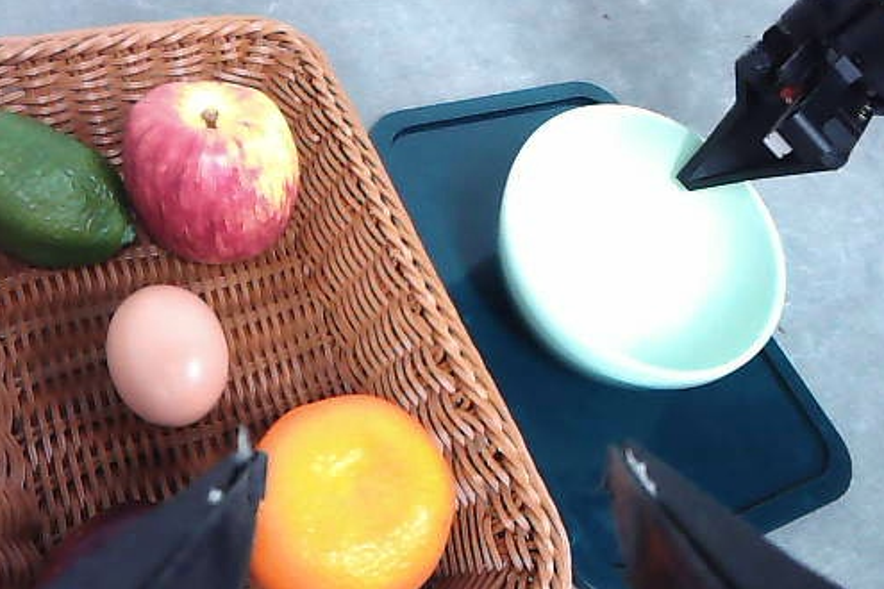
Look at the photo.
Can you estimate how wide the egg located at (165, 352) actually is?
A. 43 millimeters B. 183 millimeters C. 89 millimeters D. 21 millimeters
A. 43 millimeters
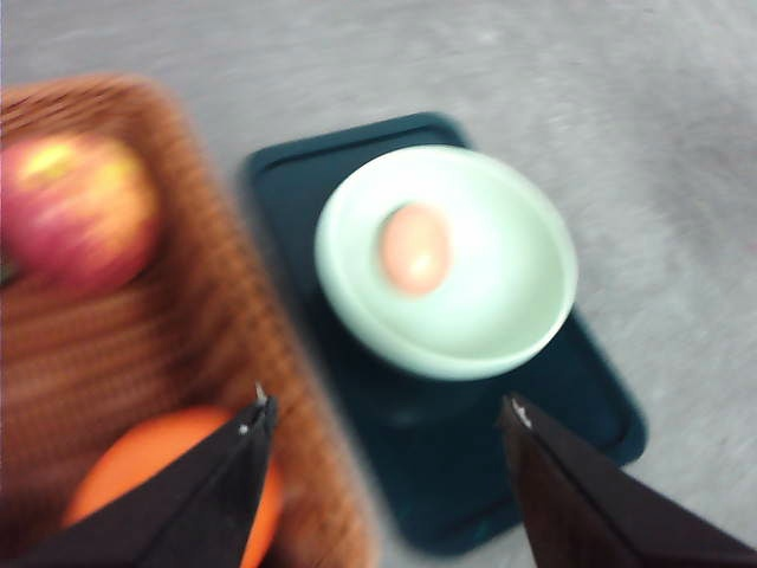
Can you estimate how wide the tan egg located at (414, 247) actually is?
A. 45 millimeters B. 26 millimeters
A. 45 millimeters
